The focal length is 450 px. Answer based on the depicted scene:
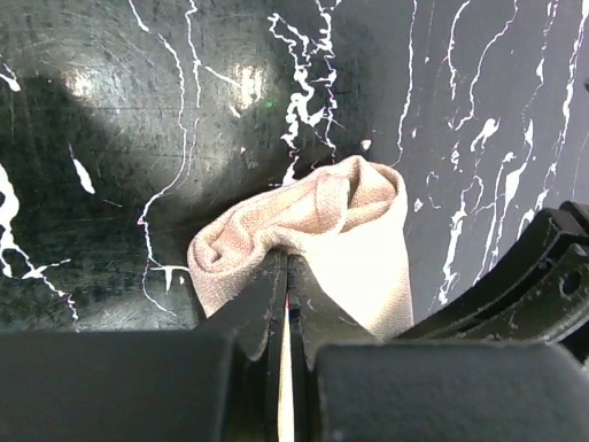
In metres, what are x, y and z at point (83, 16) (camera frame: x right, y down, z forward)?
(-0.051, -0.049, 0.105)

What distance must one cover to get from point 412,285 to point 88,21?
0.181 m

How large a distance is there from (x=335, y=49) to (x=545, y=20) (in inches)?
5.31

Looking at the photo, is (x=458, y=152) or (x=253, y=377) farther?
(x=458, y=152)

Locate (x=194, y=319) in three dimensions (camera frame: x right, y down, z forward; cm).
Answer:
(-3.4, 3.4, 15.5)

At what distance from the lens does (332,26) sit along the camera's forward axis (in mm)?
146

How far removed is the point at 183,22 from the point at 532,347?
11.6 centimetres

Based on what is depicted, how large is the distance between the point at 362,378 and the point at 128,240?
112 millimetres

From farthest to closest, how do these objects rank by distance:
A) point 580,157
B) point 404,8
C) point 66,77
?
point 580,157
point 404,8
point 66,77

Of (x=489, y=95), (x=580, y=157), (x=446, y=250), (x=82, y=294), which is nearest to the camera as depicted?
(x=82, y=294)

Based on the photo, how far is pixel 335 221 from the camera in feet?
0.486

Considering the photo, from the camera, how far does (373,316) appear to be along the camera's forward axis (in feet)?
0.593

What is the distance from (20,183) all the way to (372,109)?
11.9 centimetres

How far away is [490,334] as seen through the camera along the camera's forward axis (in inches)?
5.84

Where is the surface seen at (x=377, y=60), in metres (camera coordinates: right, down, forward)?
(0.030, -0.059, 0.162)

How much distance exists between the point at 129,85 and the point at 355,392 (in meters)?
0.108

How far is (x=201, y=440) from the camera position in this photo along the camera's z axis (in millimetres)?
30

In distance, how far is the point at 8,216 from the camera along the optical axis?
0.364 feet

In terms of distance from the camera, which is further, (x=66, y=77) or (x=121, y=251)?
(x=121, y=251)

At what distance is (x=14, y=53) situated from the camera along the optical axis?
0.327 feet

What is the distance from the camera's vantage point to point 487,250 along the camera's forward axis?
259 mm

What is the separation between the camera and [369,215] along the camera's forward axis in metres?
0.159

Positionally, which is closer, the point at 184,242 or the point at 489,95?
the point at 184,242
